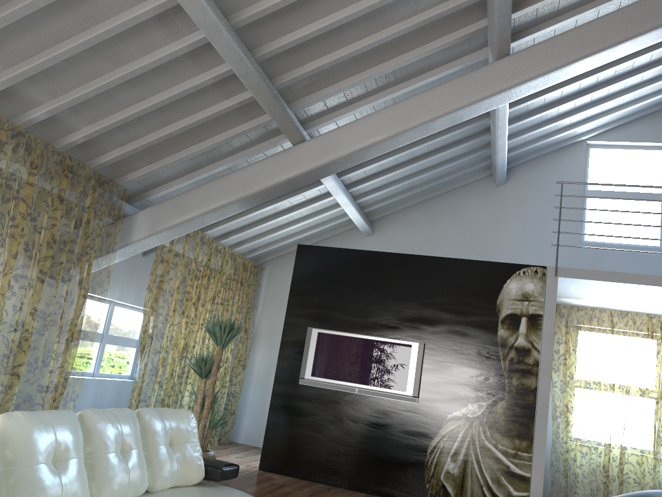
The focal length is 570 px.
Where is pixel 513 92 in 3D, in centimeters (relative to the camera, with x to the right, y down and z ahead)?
(163, -138, 510)

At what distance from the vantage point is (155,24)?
13.0 feet

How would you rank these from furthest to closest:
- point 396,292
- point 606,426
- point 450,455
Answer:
1. point 606,426
2. point 396,292
3. point 450,455

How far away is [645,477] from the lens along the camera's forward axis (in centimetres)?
1092

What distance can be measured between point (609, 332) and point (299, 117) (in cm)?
960

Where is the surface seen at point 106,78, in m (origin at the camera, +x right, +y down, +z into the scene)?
(-1.66, -1.26, 4.25)

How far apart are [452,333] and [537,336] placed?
33.8 inches

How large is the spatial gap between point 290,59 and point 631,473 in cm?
1057

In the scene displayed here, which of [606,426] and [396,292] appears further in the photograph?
[606,426]

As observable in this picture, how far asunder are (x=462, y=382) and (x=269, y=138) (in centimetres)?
321

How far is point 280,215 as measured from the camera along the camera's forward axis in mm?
7412

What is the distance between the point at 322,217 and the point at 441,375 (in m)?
2.90

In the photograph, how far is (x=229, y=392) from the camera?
67.0 ft

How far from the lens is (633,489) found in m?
10.9

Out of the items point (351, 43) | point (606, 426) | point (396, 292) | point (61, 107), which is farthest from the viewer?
point (606, 426)

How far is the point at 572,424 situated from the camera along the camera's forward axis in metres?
11.7

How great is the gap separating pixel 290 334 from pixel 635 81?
5.12 meters

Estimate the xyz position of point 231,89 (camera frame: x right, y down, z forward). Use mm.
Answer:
(-839, -1342, 4846)

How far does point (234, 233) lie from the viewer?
296 inches

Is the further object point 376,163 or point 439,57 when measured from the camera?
point 376,163

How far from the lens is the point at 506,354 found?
5958mm

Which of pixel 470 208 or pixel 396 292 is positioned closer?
pixel 396 292

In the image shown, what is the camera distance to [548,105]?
22.3ft
